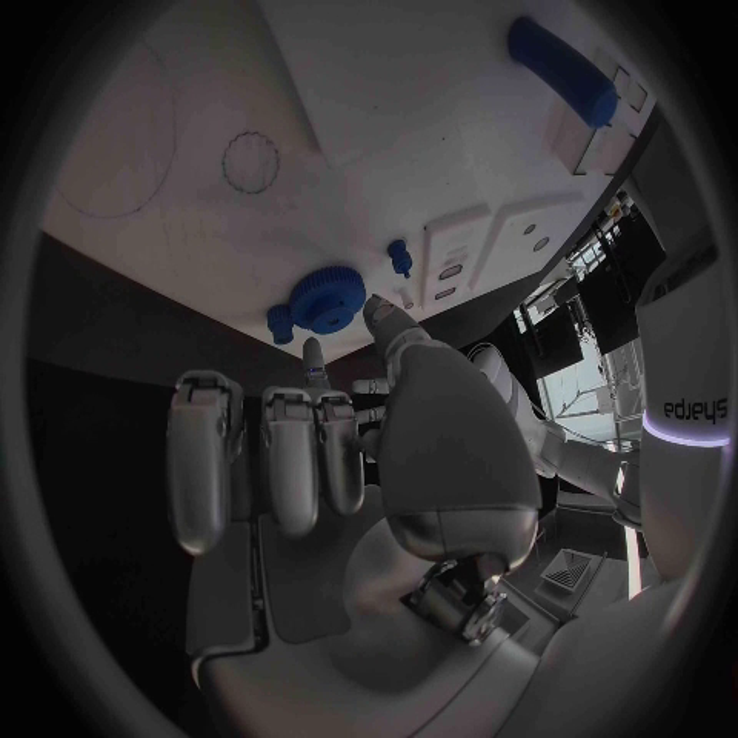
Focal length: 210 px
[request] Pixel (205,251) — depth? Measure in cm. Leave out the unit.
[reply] 8.2
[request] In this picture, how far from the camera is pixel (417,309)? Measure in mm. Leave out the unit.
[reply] 246
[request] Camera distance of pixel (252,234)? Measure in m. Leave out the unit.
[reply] 0.089
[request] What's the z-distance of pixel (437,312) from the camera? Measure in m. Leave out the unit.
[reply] 0.281
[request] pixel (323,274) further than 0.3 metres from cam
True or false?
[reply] false
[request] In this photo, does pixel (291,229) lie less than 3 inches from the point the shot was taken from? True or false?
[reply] false
